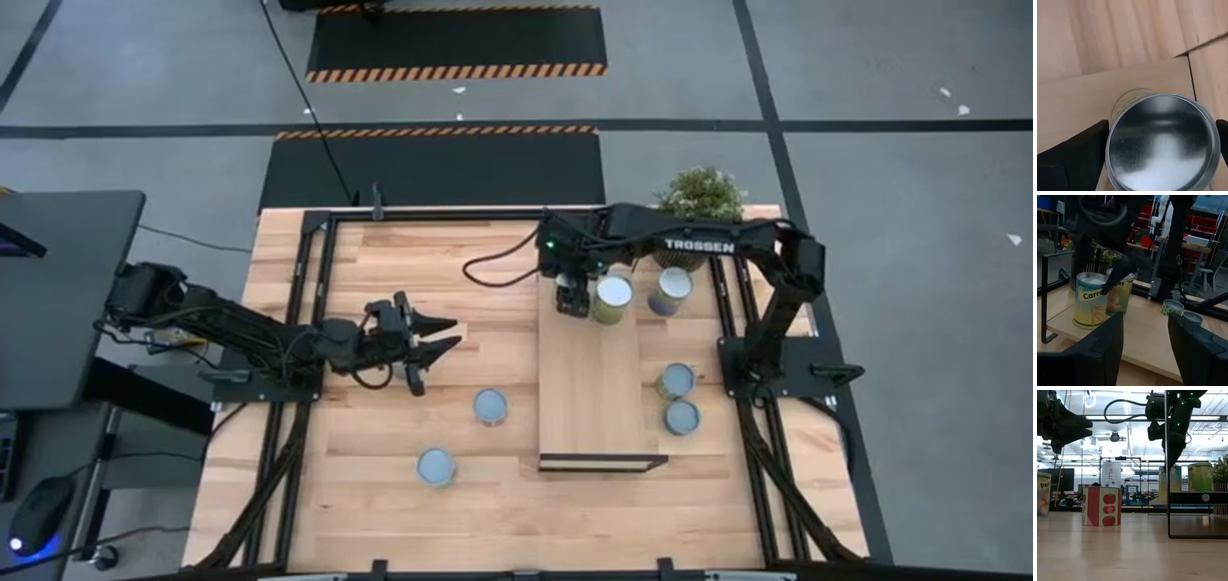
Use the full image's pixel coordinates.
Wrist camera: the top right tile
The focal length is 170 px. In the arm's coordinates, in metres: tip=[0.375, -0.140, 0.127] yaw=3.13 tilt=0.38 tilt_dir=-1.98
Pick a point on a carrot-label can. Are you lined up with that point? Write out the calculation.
Carrot-label can: at (1160, 148)
Spot straight below the gripper: (1164, 126)
Offset right in the image ≈ -0.004 m
Offset up in the image ≈ -0.012 m
Image right, in the arm's axes = (cos(yaw), sin(yaw)) = (cos(3.13), sin(3.13)) = (-1.000, 0.012)
Image up, in the arm's axes = (-sin(yaw), cos(yaw)) = (-0.012, -1.000)
Move = offset right × image right + offset up × image up = -0.004 × (-1.000, 0.012) + (-0.012) × (-0.012, -1.000) = (0.004, 0.012) m
New position = tip + move = (0.375, -0.140) + (0.004, 0.012) = (0.379, -0.128) m
Distance to move = √(0.004² + 0.012²) = 0.013 m
Lined up (within 0.02 m)? 0.013 < 0.02, so yes
